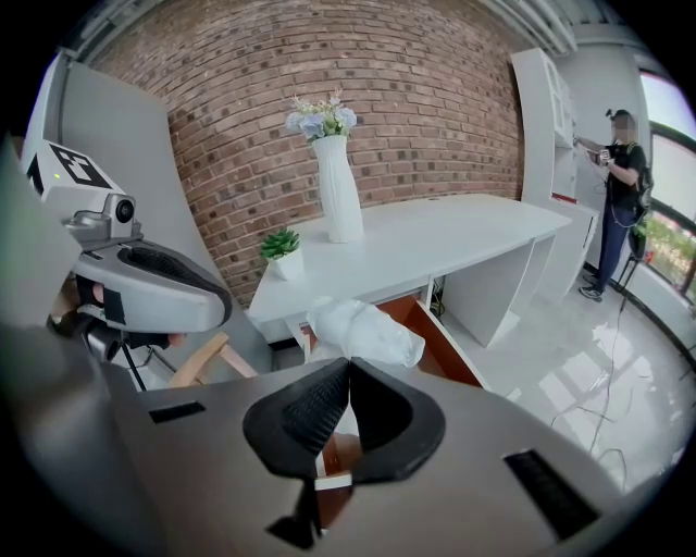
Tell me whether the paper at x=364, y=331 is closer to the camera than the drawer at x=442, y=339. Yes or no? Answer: Yes.
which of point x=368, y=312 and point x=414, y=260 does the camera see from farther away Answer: Point x=414, y=260 is deeper.
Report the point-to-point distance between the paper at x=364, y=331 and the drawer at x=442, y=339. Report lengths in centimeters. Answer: approx 28.3 centimetres
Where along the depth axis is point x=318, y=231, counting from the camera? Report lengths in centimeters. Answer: I'd say 53.2 centimetres.
